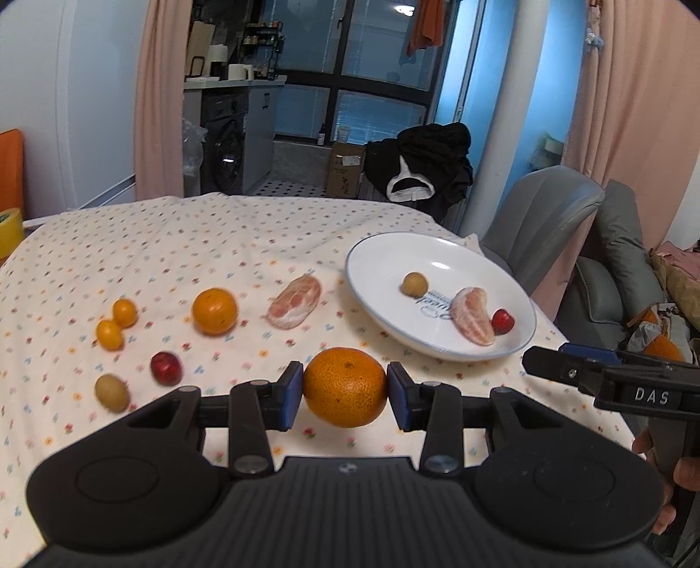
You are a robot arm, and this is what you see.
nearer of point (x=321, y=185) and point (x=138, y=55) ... Point (x=138, y=55)
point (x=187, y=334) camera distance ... 256 millimeters
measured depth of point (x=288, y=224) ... 454 millimeters
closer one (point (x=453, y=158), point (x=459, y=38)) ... Point (x=453, y=158)
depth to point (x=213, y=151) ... 1515 millimeters
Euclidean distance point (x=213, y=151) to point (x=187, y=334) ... 1590 millimeters
